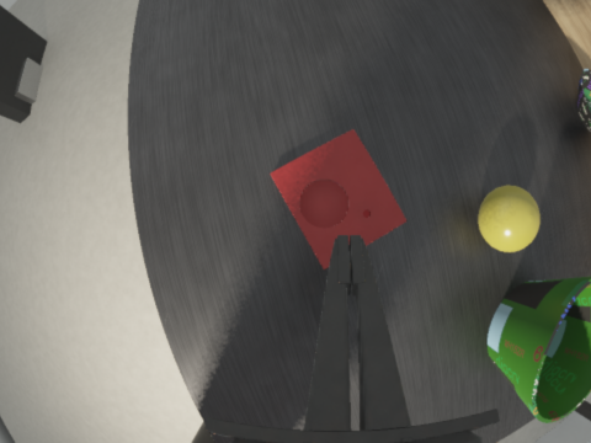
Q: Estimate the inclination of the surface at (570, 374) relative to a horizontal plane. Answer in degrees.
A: 80
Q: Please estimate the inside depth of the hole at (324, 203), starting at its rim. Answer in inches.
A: 0.2
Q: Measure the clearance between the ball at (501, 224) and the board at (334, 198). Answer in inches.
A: 2.6
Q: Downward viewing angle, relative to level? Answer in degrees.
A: 86
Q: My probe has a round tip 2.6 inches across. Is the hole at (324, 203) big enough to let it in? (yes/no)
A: No
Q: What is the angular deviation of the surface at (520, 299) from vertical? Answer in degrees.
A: 10
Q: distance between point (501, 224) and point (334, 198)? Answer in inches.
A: 5.3
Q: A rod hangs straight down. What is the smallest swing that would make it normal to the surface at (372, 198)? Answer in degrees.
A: 0
